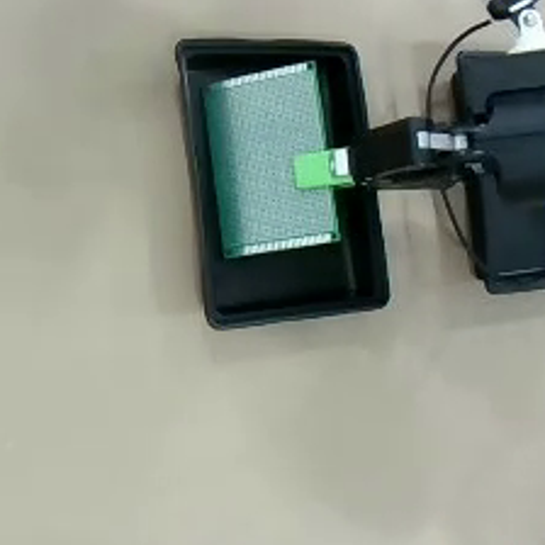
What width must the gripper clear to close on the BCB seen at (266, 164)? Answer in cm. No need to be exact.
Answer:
7 cm
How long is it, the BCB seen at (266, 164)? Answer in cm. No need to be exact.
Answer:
Looks like 12 cm.
